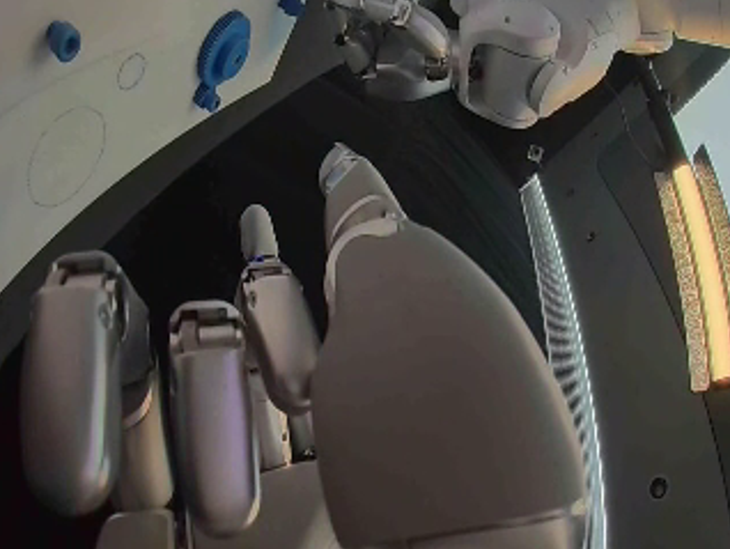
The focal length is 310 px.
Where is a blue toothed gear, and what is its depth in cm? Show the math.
Location: (223, 53)
Endpoints: (198, 104), (242, 15)
Span in pixels = √((242 - 198)² + (104 - 15)²) = 99 px
Physical span ≈ 7.6 cm
Depth = focal length × physical span / span in pixels = 310 × 7.6 / 99 = 23.8 cm
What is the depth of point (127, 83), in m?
0.164
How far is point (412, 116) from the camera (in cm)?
182.7
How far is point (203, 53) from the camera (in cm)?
21.8
